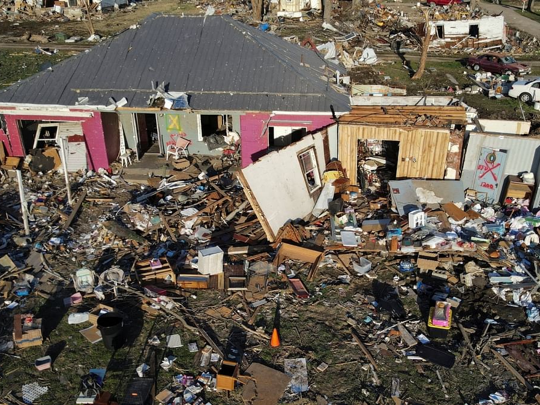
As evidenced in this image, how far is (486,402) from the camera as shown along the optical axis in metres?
9.02

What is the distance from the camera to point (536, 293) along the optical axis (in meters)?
11.8

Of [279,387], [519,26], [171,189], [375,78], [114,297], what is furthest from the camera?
[519,26]

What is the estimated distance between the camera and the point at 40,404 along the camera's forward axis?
9.20 m

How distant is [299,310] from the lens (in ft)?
37.5

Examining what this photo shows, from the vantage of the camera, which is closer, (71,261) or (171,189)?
(71,261)

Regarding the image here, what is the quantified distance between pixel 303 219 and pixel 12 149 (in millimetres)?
11144

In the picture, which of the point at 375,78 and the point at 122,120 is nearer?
the point at 122,120

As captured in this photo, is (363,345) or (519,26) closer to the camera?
(363,345)

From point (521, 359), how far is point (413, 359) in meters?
2.17

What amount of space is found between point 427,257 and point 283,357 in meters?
4.92

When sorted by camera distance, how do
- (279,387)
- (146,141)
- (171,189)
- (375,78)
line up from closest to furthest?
(279,387) → (171,189) → (146,141) → (375,78)

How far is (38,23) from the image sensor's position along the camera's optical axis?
143 feet

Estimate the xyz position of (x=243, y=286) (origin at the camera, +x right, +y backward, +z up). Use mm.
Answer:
(-625, -12113, -2024)

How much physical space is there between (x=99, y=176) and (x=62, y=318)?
7569 millimetres

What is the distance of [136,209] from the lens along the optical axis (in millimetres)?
15177

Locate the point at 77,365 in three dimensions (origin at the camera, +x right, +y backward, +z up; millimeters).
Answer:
(-3797, -10051, -3227)

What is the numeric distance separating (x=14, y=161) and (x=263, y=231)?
987 centimetres

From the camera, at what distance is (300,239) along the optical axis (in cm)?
1373

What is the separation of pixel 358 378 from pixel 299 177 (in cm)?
669

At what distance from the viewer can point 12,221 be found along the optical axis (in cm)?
1489

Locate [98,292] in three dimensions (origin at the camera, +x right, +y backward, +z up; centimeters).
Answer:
(-398, -1182, -210)

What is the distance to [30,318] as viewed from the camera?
1089 centimetres
